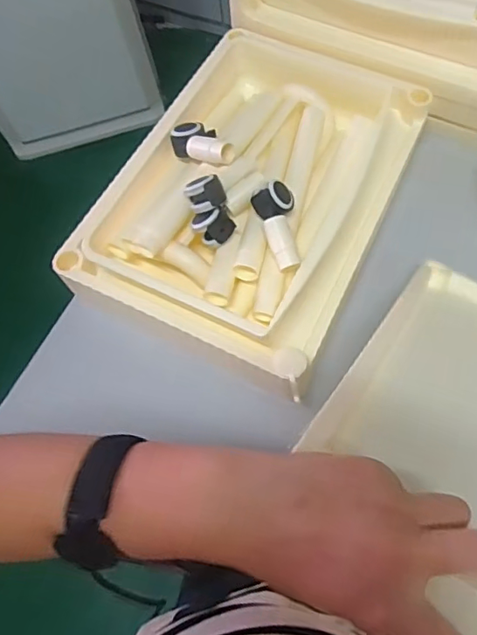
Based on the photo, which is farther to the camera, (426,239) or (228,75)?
(426,239)

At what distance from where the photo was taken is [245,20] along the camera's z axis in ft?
2.48

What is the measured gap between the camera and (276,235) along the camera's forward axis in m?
0.58

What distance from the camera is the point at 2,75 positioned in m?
1.45

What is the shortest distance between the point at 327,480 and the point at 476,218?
697 millimetres

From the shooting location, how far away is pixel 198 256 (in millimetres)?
625

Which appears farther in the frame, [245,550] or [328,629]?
[328,629]

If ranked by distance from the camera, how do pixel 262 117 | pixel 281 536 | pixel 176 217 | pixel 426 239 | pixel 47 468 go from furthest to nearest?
pixel 426 239
pixel 262 117
pixel 176 217
pixel 47 468
pixel 281 536

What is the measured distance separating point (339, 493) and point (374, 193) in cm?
50.7

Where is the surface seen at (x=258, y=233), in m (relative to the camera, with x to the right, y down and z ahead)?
(0.024, -0.100, 0.604)

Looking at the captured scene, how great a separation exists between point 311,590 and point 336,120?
2.008ft

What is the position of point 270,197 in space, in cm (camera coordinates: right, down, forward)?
(3.7, -13.6, 57.5)

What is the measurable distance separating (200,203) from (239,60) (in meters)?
0.27

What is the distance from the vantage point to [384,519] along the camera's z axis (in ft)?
0.86

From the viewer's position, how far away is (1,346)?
1.93 metres

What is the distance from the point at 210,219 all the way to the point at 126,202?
0.428ft

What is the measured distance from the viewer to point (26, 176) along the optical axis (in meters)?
1.71

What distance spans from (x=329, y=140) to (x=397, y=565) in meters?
0.57

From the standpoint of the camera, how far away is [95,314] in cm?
74.2

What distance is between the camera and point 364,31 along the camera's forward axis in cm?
73.4

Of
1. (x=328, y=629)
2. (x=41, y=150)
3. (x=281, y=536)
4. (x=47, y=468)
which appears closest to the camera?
(x=281, y=536)

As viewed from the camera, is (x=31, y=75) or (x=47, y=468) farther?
(x=31, y=75)

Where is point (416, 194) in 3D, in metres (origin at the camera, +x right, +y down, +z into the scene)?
(0.306, -0.212, 0.856)
